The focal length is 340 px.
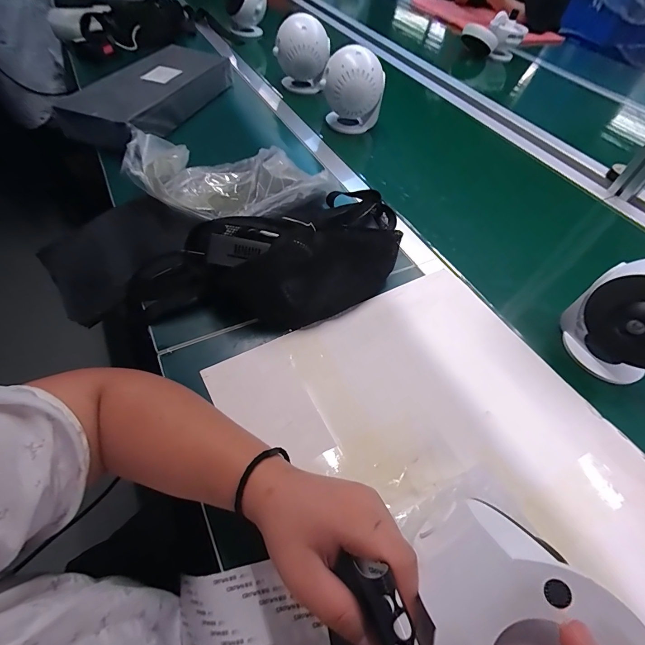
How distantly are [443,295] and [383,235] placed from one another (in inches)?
4.30

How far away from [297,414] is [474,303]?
267 mm

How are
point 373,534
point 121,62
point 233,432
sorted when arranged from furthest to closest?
1. point 121,62
2. point 233,432
3. point 373,534

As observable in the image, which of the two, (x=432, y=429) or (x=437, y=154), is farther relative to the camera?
(x=437, y=154)

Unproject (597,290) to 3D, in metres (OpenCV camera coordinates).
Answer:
(0.305, -0.036, 0.383)

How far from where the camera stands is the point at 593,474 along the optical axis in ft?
1.080

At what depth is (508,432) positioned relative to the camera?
1.136 feet

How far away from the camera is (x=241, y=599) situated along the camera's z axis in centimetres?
24.8

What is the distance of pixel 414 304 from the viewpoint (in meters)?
0.436

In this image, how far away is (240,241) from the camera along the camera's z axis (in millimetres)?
367

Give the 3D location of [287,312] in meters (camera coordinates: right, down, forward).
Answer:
(-0.041, -0.011, 0.400)

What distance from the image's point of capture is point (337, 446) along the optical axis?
325 millimetres

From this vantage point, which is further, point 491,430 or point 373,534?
point 491,430

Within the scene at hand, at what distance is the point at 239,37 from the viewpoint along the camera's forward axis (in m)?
0.967

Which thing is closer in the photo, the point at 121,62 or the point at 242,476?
the point at 242,476

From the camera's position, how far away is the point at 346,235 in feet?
1.405

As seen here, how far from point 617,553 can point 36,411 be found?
46.4cm

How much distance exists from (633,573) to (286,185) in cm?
55.5

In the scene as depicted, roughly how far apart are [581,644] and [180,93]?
32.89 inches

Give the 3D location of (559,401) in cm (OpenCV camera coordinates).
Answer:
(25.5, 8.5, 37.1)

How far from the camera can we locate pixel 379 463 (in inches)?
12.53

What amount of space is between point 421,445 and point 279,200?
0.356 metres

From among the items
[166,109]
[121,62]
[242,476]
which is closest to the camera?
[242,476]
